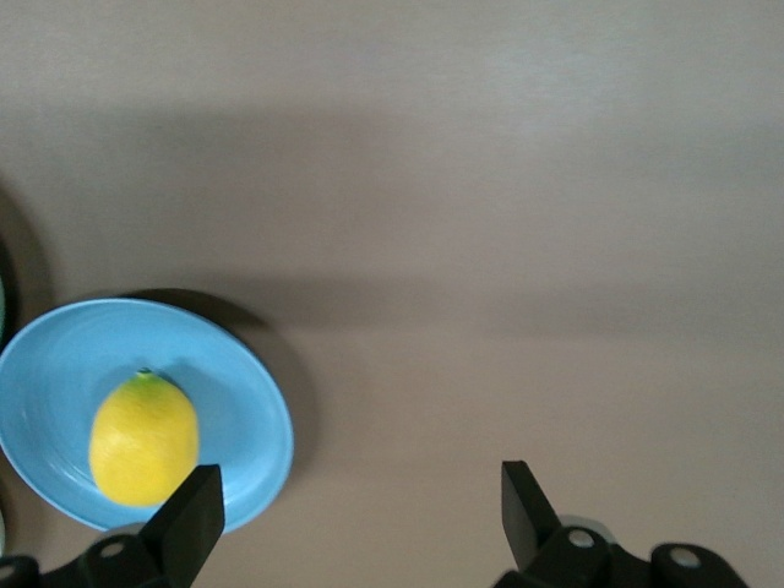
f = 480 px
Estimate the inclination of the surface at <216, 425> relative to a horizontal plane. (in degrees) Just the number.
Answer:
3
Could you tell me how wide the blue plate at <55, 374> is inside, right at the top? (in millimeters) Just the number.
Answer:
184
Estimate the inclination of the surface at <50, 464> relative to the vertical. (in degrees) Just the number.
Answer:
71
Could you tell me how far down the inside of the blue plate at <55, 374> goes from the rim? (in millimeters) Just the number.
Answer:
18
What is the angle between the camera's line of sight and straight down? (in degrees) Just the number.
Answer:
21
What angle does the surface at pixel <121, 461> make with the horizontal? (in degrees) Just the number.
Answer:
8
